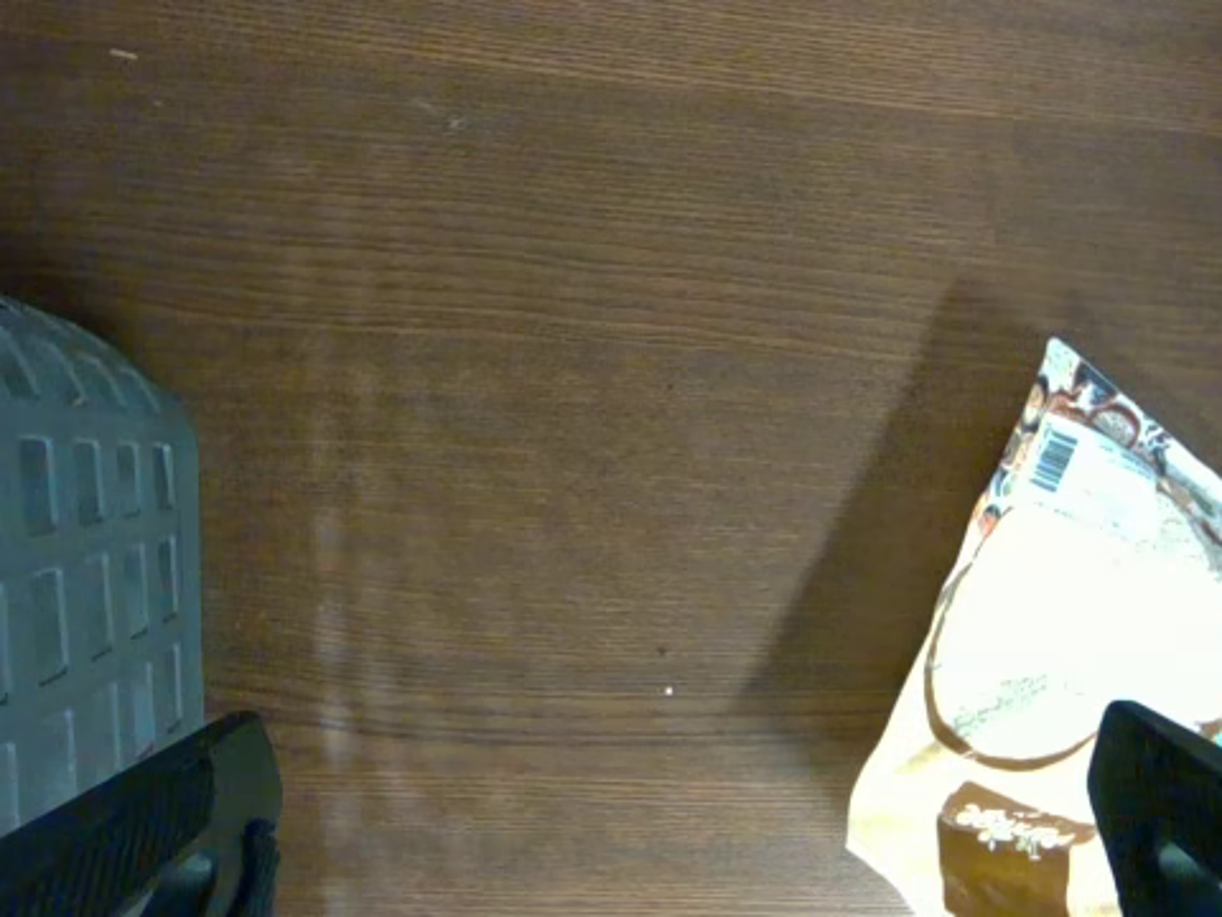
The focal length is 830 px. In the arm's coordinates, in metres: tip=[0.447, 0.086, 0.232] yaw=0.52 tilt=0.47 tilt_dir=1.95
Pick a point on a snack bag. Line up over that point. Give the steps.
Snack bag: pixel (1126, 564)
Going straight down, the gripper lands at: (647, 546)
Error right in the picture ≈ 0.183 m
Error up in the picture ≈ -0.004 m
Picture right, in the arm's axes = (cos(yaw), sin(yaw)) = (cos(0.52), sin(0.52)) = (0.868, 0.497)
Picture up, in the arm's axes = (-sin(yaw), cos(yaw)) = (-0.497, 0.868)
Move = error right · picture right + error up · picture up = 0.183 · (0.868, 0.497) + (-0.004) · (-0.497, 0.868) = (0.161, 0.087) m
Goal = tip + move = (0.447, 0.086) + (0.161, 0.087) = (0.608, 0.173) m
Distance to move = √(0.161² + 0.087²) = 0.183 m
Lined up before moving (within 0.02 m)? 0.183 ≥ 0.02, so no
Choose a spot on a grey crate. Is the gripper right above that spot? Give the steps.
Grey crate: pixel (34, 444)
Going straight down, the gripper lands at: (647, 546)
Error right in the picture ≈ -0.162 m
Error up in the picture ≈ 0.036 m
Picture right, in the arm's axes = (cos(yaw), sin(yaw)) = (cos(0.52), sin(0.52)) = (0.868, 0.497)
Picture up, in the arm's axes = (-sin(yaw), cos(yaw)) = (-0.497, 0.868)
Move = error right · picture right + error up · picture up = -0.162 · (0.868, 0.497) + 0.036 · (-0.497, 0.868) = (-0.159, -0.049) m
Goal = tip + move = (0.447, 0.086) + (-0.159, -0.049) = (0.288, 0.037) m
Distance to move = √((-0.159)² + (-0.049)²) = 0.166 m
Lined up (within 0.02 m)? 0.166 ≥ 0.02, so no
